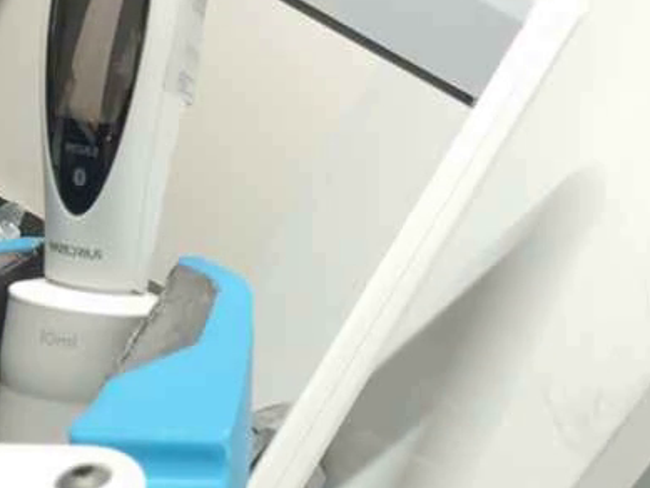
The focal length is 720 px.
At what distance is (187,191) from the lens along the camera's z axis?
3.375 feet

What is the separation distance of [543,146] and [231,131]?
0.672m

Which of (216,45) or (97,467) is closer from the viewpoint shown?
(97,467)

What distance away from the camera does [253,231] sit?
3.326 feet

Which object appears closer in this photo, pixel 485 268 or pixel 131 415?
pixel 131 415

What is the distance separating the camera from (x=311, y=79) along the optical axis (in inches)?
37.92

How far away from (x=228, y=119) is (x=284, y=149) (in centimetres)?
9.1

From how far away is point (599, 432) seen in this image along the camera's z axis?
0.294m

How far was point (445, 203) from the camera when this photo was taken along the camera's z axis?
0.301m

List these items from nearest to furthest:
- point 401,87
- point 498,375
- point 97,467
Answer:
point 97,467 < point 498,375 < point 401,87

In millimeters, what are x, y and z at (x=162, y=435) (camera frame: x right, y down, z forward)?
(-17, 20, 77)

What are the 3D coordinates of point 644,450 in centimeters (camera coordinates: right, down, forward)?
(12.6, 8.2, 29.6)

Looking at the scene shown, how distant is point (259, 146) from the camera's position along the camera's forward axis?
3.246 feet

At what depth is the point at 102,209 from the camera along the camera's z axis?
119mm

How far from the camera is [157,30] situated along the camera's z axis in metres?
0.113

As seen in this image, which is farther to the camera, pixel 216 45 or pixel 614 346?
pixel 216 45

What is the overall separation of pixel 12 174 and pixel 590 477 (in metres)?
0.889

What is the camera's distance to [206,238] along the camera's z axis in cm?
103.5

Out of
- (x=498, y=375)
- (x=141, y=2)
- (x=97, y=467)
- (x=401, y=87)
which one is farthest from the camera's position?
(x=401, y=87)

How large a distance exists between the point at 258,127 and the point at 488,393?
0.699 meters

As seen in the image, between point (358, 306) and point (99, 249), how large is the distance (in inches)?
7.42

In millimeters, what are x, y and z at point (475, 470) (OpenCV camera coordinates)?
(68, 102, 337)
